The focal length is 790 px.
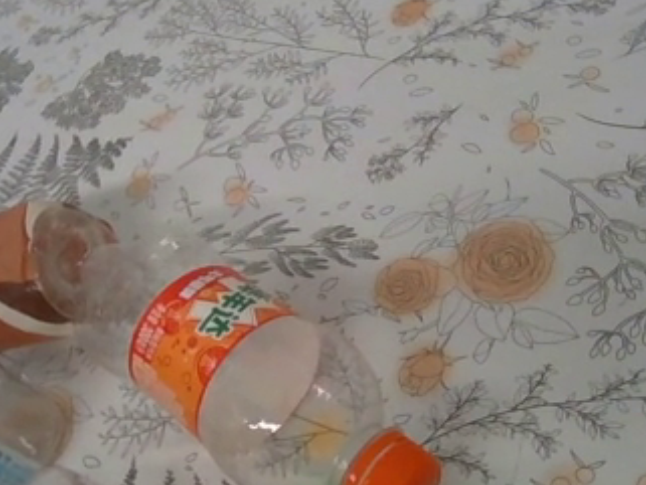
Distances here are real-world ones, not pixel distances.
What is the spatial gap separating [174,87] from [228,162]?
7.2 cm

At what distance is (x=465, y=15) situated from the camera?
39.8 centimetres

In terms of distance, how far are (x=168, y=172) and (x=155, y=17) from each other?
12.6 centimetres

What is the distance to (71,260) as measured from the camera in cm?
33.0

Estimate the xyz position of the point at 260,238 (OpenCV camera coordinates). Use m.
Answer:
(-0.028, -0.002, 0.367)

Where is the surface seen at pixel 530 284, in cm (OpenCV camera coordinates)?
(8.2, 1.7, 30.8)

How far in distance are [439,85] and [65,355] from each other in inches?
8.47

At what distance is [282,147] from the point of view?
39.2cm

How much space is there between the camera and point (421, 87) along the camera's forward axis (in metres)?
0.38

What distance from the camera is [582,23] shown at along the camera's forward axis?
1.214 feet

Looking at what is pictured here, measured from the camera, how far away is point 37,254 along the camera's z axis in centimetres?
32.1

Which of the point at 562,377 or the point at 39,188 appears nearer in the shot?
the point at 562,377

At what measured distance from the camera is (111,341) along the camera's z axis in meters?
0.33

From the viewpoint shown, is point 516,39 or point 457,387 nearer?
point 457,387

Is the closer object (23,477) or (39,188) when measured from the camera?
(23,477)

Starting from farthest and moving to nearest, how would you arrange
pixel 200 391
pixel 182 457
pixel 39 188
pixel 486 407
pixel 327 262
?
pixel 39 188, pixel 327 262, pixel 182 457, pixel 486 407, pixel 200 391

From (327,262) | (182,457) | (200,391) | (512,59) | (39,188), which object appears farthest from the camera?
(39,188)

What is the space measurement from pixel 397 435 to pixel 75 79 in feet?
1.06

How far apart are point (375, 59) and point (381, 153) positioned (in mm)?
62

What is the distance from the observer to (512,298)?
30.8cm

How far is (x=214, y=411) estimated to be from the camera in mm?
265

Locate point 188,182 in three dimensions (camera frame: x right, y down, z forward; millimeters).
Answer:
(-67, -30, 402)

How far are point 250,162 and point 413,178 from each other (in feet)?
0.28
